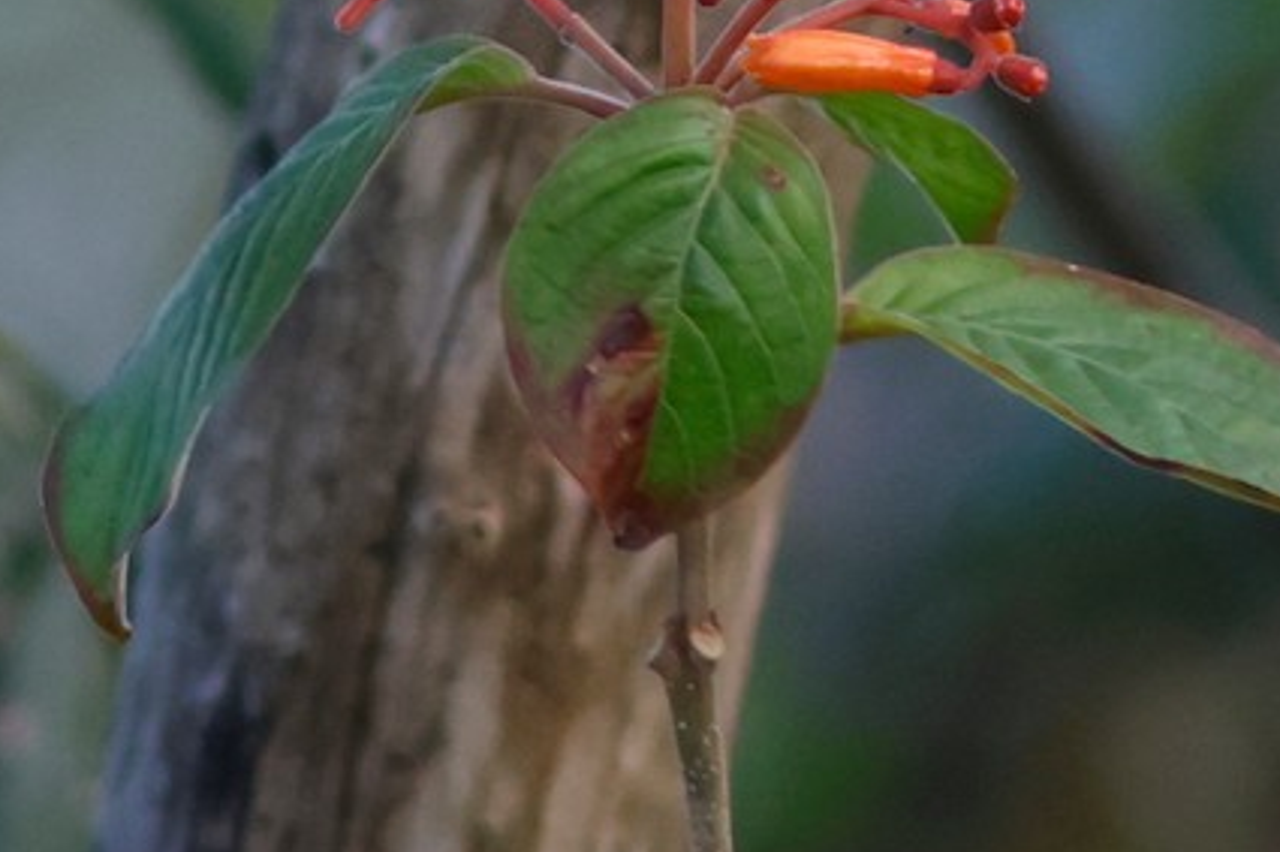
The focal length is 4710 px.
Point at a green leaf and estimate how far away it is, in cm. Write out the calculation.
Position in the image: (227, 314)
Endpoints: (61, 561), (438, 40)
Size in the image = sqrt((438 - 61)**2 + (561 - 40)**2) = 643 px
Actual size ~ 5.1 cm
Depth = focal length * actual size / size in the image = 4710 * 5.1 / 643 = 37.4 cm
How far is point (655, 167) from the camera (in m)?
0.356
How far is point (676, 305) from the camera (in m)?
0.352
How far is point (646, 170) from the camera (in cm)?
35.6
